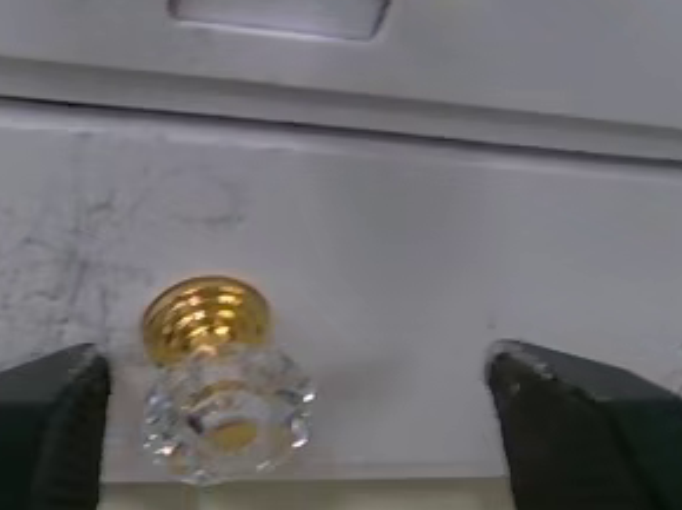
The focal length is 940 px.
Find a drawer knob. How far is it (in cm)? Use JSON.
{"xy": [231, 400], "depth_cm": 8.5}
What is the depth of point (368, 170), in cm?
9.1
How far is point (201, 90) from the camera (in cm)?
8.4
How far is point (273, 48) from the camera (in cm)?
7.9
